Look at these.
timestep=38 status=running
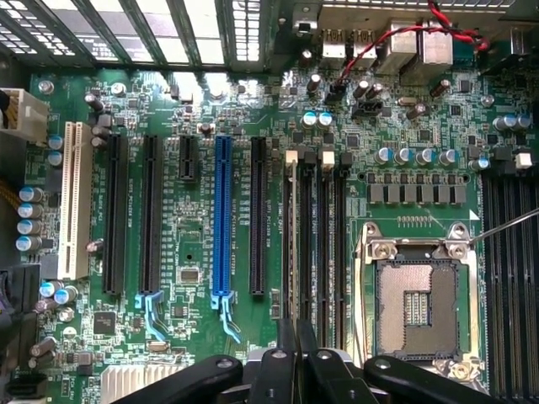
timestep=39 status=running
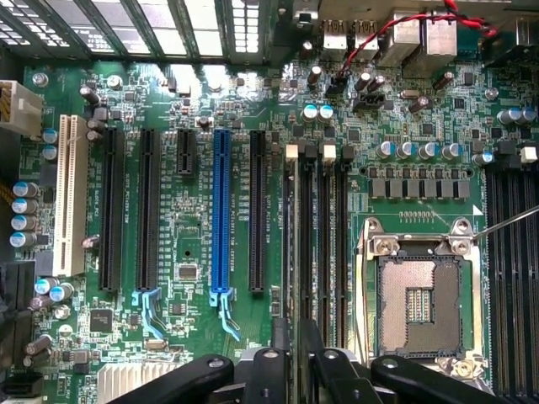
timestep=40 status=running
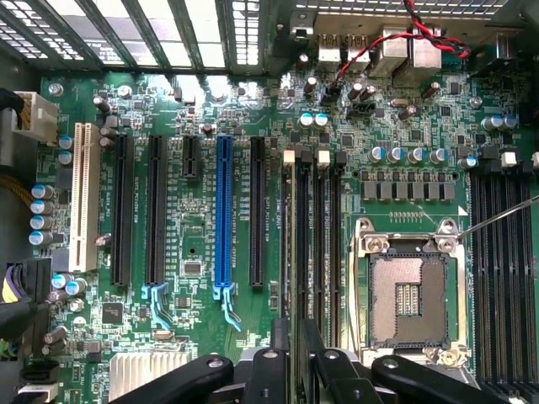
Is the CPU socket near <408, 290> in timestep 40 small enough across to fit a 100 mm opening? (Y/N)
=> Y
